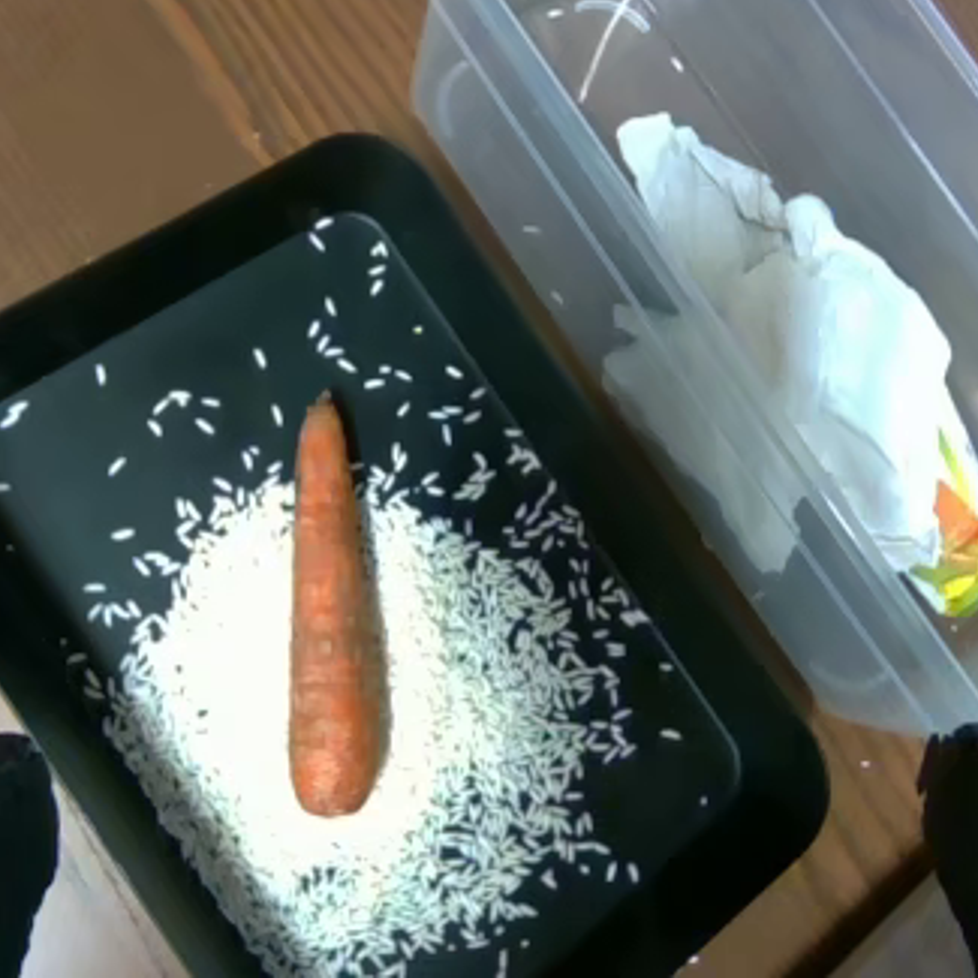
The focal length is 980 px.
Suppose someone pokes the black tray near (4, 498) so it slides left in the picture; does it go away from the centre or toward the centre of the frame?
away from the centre

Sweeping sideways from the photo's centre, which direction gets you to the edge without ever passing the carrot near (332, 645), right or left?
right

